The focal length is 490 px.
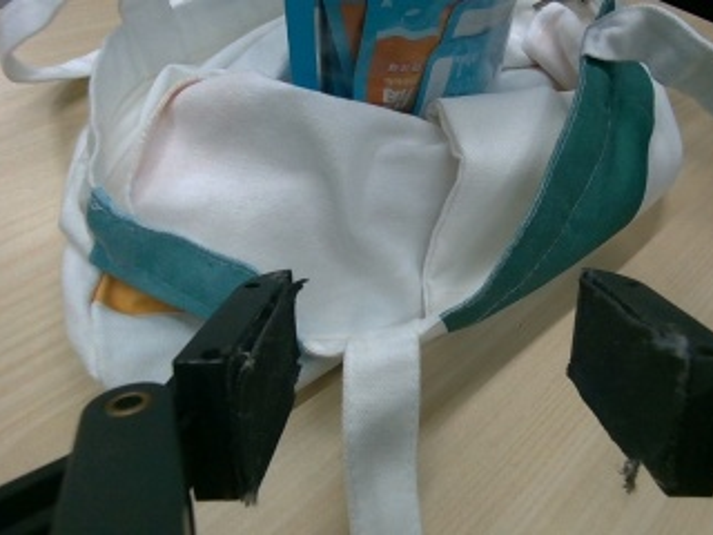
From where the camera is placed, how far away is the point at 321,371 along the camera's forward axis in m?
0.187

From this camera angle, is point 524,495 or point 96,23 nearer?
point 524,495

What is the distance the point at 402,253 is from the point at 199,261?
7.7cm

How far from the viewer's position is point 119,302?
186 millimetres

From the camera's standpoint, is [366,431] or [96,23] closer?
[366,431]

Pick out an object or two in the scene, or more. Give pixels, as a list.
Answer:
- strap (382, 435)

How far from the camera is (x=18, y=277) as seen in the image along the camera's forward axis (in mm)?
223

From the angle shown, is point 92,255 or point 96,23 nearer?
point 92,255

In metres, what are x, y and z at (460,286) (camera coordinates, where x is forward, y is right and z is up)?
(0.192, 0.042, -0.008)

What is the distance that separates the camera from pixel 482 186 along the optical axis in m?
0.184

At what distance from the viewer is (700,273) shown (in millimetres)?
230

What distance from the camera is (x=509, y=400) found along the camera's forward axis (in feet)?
0.612

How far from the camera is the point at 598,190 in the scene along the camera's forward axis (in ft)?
0.602

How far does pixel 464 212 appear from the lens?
7.35 inches

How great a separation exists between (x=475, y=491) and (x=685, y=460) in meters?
0.111

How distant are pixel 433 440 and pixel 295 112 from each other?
13.4 centimetres

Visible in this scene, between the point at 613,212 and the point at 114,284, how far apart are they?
0.652ft

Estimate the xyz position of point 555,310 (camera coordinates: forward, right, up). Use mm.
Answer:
(214, 92, -20)
